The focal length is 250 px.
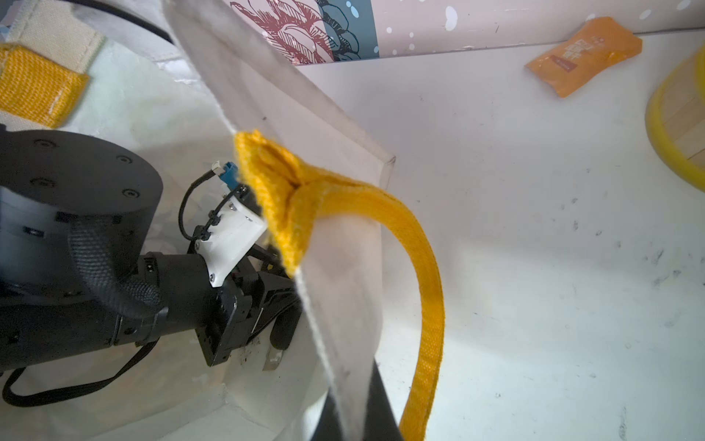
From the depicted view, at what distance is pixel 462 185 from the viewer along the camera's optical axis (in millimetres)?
287

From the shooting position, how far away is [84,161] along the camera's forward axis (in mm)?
111

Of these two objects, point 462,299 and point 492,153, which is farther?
point 492,153

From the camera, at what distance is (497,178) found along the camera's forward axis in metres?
0.278

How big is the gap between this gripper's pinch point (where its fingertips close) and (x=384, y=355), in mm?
183

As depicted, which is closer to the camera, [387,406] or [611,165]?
[387,406]

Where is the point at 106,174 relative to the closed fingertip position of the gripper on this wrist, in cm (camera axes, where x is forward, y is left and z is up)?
(1.8, 11.4, 7.0)

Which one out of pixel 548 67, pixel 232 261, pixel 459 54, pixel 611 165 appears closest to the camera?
pixel 232 261

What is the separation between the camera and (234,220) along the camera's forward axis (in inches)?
7.25

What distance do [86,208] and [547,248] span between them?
332 mm

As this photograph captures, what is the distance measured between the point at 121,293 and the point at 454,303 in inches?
10.23

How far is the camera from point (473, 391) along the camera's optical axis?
224 millimetres

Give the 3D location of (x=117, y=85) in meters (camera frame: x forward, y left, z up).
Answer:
(0.187, 0.179, 0.094)

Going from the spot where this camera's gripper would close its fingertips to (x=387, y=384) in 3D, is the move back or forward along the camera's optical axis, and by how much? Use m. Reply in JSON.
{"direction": "forward", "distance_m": 0.152}

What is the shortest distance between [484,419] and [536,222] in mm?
179

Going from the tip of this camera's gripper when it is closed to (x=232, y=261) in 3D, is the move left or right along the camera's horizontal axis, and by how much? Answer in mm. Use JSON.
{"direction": "left", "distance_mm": 89}

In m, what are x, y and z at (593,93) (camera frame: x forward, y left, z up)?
(0.274, -0.268, 0.130)

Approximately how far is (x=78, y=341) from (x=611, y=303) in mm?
381

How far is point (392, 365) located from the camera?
0.822 ft

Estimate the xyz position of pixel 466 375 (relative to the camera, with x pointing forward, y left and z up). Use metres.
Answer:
(0.230, -0.105, -0.136)

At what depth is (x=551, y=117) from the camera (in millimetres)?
280

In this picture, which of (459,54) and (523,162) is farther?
(459,54)

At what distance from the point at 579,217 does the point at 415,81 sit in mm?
253

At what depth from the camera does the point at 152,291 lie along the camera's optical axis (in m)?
0.152

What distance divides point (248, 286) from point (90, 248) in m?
0.100

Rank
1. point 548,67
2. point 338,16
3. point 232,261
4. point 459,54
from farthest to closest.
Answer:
point 338,16 → point 459,54 → point 548,67 → point 232,261

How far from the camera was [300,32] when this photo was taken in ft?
1.484
